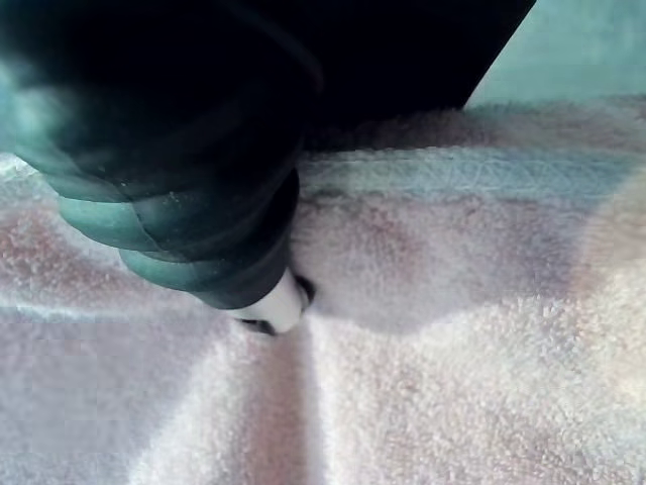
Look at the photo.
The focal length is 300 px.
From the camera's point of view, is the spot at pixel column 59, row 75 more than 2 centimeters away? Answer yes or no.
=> yes
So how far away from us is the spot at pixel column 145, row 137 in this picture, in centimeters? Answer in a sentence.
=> The spot at pixel column 145, row 137 has a depth from the camera of 4.3 centimeters.
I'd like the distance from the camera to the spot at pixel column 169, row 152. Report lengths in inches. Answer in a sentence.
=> Relative to the camera, the spot at pixel column 169, row 152 sits at a depth of 1.8 inches.
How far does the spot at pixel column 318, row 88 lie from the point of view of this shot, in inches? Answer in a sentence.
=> The depth of the spot at pixel column 318, row 88 is 2.3 inches.
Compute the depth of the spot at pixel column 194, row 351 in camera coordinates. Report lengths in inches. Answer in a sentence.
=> The spot at pixel column 194, row 351 sits 3.7 inches from the camera.
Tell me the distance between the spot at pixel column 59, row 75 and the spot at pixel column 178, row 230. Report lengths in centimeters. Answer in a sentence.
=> The real-world distance between the spot at pixel column 59, row 75 and the spot at pixel column 178, row 230 is approximately 2.6 centimeters.
